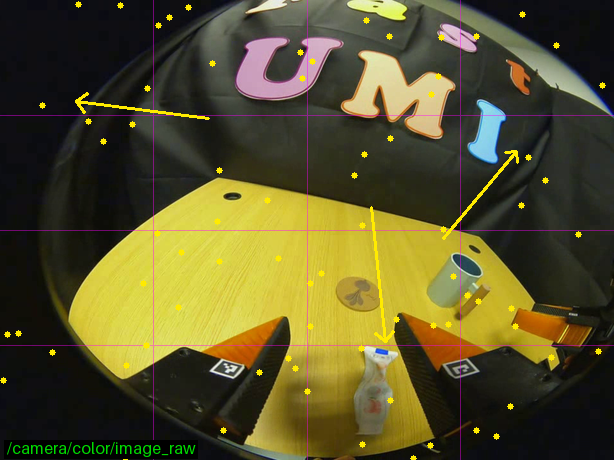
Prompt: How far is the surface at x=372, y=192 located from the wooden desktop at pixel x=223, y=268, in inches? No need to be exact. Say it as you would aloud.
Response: twenty-one inches

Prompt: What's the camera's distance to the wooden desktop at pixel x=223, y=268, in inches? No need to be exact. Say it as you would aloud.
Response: thirteen inches

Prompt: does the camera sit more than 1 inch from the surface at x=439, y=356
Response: yes

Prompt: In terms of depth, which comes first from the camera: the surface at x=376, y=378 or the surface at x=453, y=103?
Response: the surface at x=376, y=378

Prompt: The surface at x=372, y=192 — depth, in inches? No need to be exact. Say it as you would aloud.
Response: twenty-six inches

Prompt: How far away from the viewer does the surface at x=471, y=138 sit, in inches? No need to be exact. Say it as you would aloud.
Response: eighteen inches

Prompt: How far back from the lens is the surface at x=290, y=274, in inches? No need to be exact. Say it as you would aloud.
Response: fourteen inches

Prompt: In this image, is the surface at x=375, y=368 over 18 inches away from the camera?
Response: no

